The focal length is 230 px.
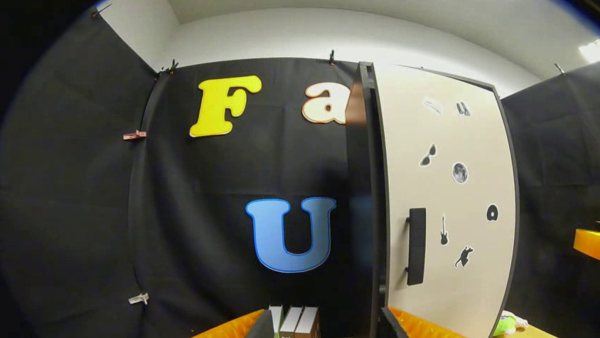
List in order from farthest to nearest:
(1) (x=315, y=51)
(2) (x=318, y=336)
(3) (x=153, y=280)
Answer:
(1) (x=315, y=51) → (3) (x=153, y=280) → (2) (x=318, y=336)

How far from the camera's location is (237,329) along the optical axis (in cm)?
10.2

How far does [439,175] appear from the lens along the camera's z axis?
0.37 metres

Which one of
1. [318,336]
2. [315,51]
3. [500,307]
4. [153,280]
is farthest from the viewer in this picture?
[315,51]

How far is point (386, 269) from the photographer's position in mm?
348

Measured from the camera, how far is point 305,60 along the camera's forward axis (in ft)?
3.21

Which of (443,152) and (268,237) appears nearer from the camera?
(443,152)

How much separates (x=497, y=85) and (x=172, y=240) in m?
1.95

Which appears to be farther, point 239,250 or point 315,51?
point 315,51

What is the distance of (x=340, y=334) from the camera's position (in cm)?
67.7

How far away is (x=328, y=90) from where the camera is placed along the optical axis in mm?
937

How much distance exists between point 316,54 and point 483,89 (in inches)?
31.30

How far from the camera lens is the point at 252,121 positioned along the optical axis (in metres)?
0.88

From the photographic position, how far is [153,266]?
666 millimetres

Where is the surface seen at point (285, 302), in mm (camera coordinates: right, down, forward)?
(-70, 568, 723)

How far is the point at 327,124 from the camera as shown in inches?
35.16

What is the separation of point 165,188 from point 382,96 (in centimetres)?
78.3

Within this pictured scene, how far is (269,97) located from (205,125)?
28.4 cm

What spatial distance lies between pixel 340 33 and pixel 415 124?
998mm

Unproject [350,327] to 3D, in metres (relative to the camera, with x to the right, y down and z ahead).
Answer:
(0.187, 0.713, 0.682)

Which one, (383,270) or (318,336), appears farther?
(318,336)

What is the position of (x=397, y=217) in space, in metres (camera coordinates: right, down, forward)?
(0.171, 0.093, 0.362)

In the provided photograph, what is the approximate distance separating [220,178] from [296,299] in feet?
1.95
